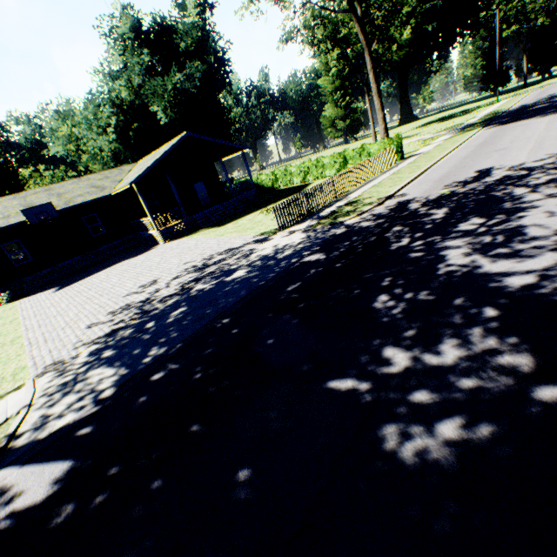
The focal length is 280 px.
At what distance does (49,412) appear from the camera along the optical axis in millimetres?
5844

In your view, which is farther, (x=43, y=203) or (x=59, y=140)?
(x=59, y=140)

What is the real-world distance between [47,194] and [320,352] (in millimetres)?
26328

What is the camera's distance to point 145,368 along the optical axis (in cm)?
623

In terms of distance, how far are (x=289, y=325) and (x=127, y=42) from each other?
42266mm

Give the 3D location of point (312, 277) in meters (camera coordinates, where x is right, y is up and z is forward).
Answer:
(0.97, 0.04, 7.83)

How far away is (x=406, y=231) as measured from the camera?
870cm

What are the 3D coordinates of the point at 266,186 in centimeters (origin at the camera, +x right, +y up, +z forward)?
(-132, 1030, 3123)

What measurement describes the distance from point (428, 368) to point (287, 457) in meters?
2.31

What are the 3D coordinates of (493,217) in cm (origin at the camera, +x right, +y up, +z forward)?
(600, 171, 775)

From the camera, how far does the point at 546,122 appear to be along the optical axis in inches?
695

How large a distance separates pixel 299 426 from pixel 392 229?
746 centimetres

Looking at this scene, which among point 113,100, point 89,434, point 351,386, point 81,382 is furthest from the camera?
point 113,100

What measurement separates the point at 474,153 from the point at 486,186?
25.4ft

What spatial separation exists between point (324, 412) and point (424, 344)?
6.40 ft

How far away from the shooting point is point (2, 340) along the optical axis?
11500 mm

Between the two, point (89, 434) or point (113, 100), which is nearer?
point (89, 434)

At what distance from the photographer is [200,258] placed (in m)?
13.7

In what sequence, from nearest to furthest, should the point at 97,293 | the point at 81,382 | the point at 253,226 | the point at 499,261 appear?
the point at 499,261
the point at 81,382
the point at 97,293
the point at 253,226

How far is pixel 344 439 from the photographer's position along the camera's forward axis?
346 centimetres

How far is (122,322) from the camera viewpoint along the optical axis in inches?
364

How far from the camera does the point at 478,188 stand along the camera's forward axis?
34.0 ft

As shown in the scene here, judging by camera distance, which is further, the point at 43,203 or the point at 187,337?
the point at 43,203
